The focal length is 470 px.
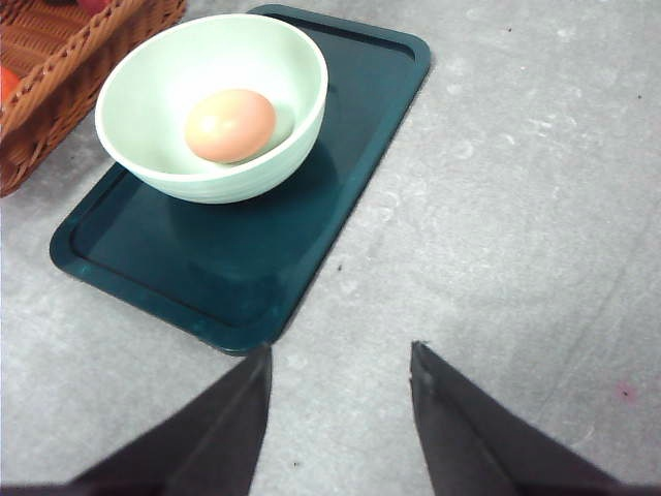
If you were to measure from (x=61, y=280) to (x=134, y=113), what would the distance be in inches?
4.38

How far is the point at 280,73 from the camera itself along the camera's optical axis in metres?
0.303

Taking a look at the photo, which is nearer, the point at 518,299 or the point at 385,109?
the point at 518,299

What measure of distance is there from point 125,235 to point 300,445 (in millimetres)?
169

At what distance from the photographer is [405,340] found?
252 millimetres

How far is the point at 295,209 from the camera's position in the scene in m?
0.294

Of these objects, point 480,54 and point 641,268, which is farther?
point 480,54

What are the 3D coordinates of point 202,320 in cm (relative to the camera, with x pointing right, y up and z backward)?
(-7.5, -4.1, -25.8)

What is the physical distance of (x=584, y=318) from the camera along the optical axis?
250 mm

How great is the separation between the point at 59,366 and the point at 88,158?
0.149 m

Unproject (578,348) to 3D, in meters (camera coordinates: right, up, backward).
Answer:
(0.124, -0.053, -0.243)

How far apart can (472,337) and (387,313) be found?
0.047 meters

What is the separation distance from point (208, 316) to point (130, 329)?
0.047 meters

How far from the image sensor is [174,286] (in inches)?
10.79

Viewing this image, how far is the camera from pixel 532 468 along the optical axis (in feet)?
0.230

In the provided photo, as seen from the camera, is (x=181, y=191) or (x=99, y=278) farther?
(x=99, y=278)

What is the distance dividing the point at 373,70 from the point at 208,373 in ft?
0.790

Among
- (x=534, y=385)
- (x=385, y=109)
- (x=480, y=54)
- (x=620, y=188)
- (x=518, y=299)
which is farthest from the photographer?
(x=480, y=54)

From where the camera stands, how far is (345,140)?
318 mm

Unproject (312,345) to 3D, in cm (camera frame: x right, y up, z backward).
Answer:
(-1.5, -5.4, -25.5)

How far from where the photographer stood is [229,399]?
9.4 centimetres

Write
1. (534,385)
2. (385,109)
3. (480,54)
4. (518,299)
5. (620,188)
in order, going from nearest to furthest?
(534,385) → (518,299) → (620,188) → (385,109) → (480,54)

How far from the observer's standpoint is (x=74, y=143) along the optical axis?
1.119 ft
